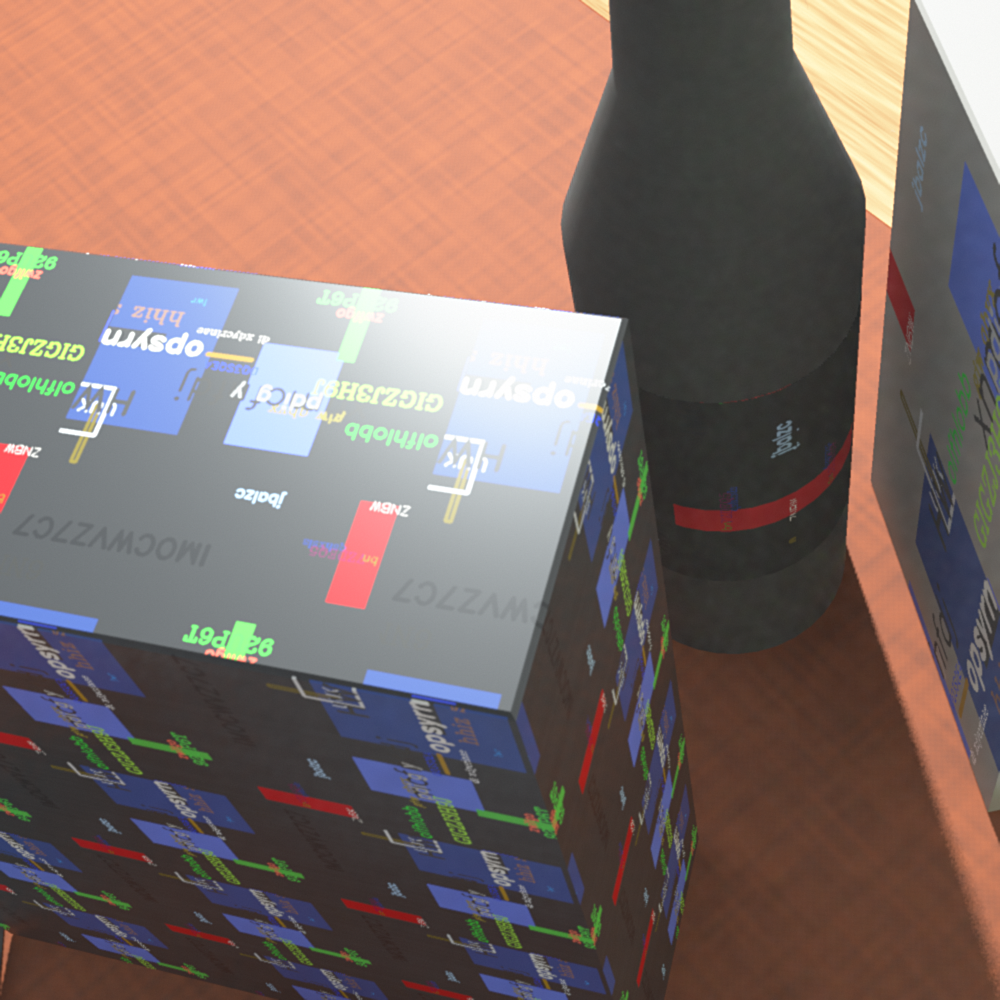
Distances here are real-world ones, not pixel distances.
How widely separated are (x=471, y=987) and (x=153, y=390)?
155 millimetres

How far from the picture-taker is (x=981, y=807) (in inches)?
15.44

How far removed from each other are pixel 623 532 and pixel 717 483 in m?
0.113

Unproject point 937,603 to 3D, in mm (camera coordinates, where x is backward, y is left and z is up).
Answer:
(-394, -106, -25)

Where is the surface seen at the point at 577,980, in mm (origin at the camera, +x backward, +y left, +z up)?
(-297, -14, -88)

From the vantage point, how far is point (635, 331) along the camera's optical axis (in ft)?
1.030

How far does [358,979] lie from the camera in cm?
34.7

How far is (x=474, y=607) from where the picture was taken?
20.2 centimetres

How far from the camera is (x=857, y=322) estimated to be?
335 millimetres

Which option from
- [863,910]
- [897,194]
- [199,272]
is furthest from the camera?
[863,910]

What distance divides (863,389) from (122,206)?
0.250 metres

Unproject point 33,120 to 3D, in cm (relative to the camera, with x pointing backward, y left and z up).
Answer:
(-56.8, 16.3, 13.2)

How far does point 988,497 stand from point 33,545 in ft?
0.632

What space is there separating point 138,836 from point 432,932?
0.055 metres

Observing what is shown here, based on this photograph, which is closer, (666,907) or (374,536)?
(374,536)

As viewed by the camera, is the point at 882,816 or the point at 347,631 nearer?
the point at 347,631

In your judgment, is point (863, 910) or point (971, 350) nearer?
point (971, 350)

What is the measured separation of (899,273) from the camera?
35.6cm

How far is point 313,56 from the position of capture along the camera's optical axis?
56.4 cm

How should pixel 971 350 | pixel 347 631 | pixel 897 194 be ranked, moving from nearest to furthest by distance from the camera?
pixel 347 631 < pixel 971 350 < pixel 897 194

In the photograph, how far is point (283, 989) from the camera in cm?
38.0

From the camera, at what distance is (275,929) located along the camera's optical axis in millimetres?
327

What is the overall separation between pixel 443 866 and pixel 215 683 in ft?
0.207
